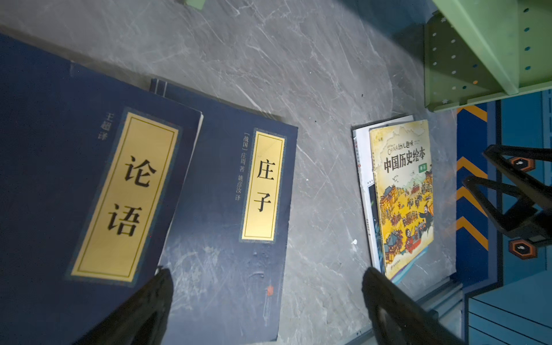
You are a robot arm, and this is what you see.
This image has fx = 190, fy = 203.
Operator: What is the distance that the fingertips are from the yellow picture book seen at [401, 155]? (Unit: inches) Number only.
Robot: 14
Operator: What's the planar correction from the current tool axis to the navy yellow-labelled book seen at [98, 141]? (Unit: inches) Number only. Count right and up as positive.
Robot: [-4, 2]
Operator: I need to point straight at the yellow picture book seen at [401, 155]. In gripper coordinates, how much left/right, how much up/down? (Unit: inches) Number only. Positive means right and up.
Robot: [9, -2]
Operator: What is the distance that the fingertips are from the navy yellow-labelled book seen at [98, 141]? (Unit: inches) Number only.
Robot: 5
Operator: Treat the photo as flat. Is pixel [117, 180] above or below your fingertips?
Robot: above
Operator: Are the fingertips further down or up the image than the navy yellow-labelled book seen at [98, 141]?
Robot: down
